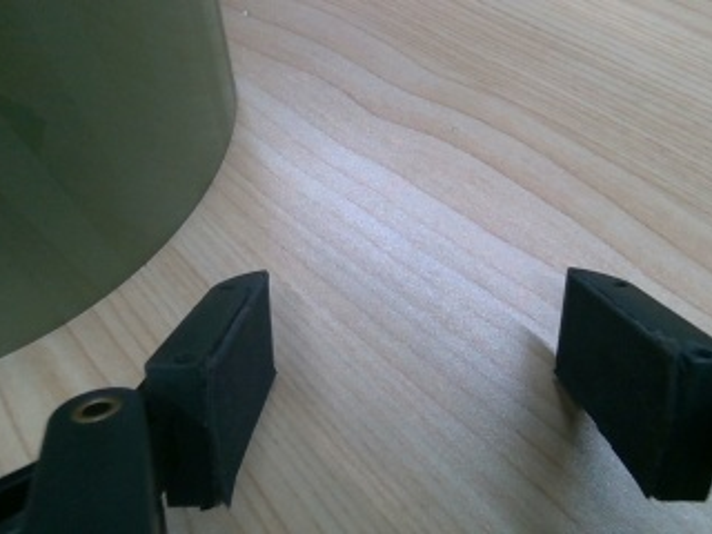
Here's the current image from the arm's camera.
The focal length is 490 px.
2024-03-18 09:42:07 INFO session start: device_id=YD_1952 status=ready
Estimate the distance that separates the spot at pixel [450, 83] and the spot at pixel [630, 163]. (in centimeters) A rough figure will do. Digits only.

6

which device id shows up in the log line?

YD_1952

How far away does the spot at pixel [92, 50] sit from the point where this was shot, in centimeters? A rough figure will do. Digits only.

7

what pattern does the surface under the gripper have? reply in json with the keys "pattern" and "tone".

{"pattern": "wood grain", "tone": "light"}

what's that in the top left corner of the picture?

a smooth, curved green object, maybe a container

So how far away from us is the green bin located at [47, 167] in this picture, in centimeters? A rough figure will do. Digits only.

9

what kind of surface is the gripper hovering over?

it's a light surface with a wood-grain look, like a tabletop.

Check whether the spot at pixel [477, 434] lies at a greater depth than the spot at pixel [243, 428]. (yes/no)

Yes.

